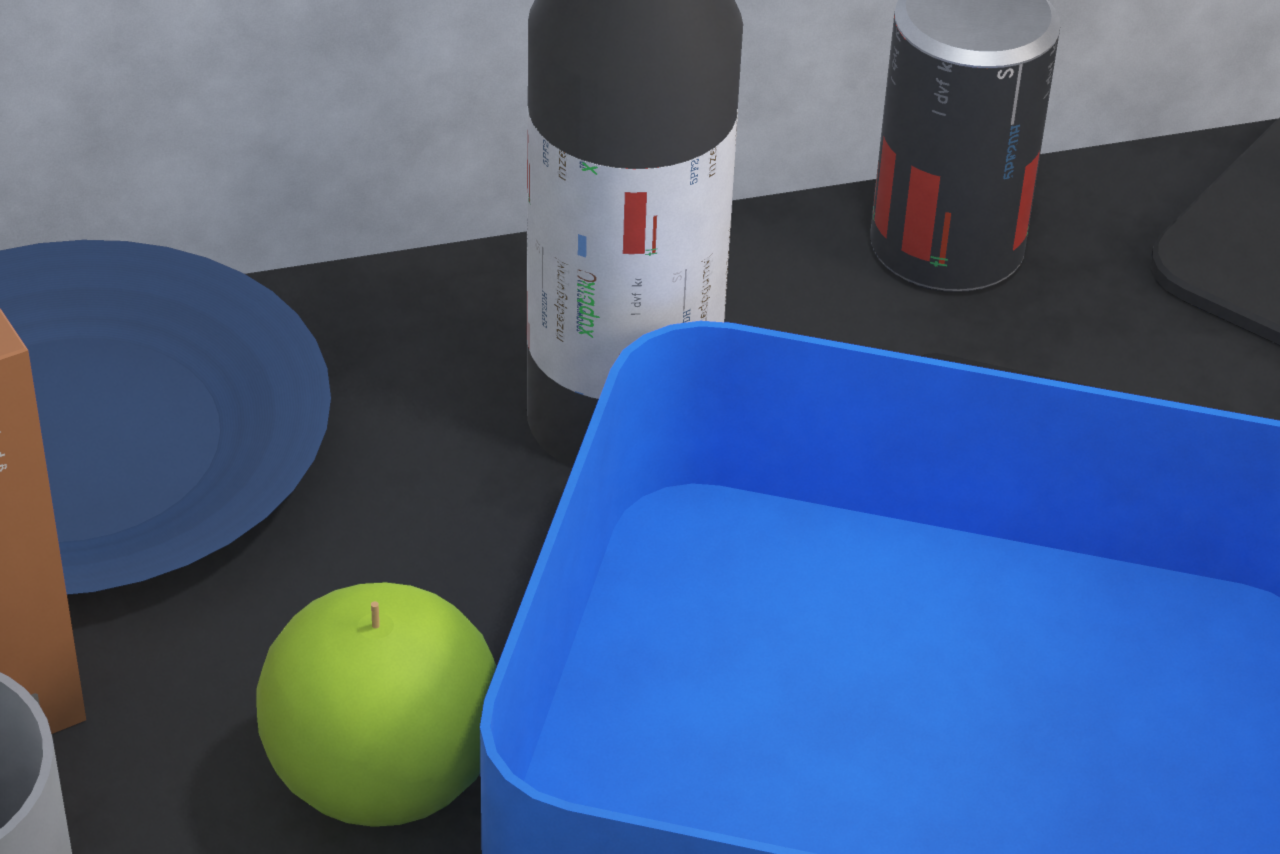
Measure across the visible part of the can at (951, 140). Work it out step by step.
Physical size ≈ 6.5 cm
Endpoints: (881, 133), (1040, 150)
Size in the image = √((1040 − 881)² + (150 − 133)²) = 160 px
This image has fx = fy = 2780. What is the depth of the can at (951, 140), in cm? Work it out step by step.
Distance from the camera = focal length × physical size ÷ size in the image = 2780 × 6.5 ÷ 160 = 112.9 cm
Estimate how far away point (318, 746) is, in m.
0.904
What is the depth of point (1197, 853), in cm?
94.7
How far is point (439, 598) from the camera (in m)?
0.941
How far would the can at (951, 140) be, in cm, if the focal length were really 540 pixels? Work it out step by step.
Distance from the camera = focal length × physical size ÷ size in the image = 540 × 6.5 ÷ 160 = 21.9 cm
